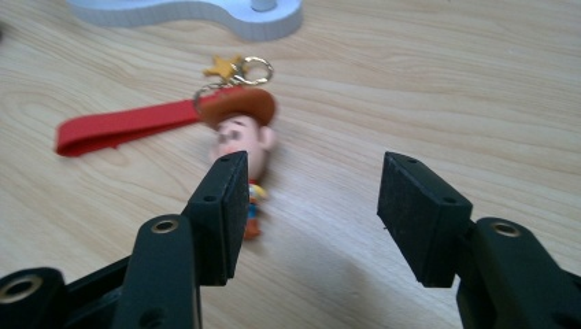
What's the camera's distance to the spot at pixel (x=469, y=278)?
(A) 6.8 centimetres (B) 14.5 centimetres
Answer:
A
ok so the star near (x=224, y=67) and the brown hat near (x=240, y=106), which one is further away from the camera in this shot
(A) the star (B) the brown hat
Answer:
A
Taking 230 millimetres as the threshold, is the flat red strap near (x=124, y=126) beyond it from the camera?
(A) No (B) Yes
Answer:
A
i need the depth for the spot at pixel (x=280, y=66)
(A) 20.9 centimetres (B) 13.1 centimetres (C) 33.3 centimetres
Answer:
A
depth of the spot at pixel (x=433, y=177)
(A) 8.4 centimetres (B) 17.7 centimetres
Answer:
A
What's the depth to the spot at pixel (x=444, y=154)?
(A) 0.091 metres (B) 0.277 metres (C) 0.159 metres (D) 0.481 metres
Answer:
C
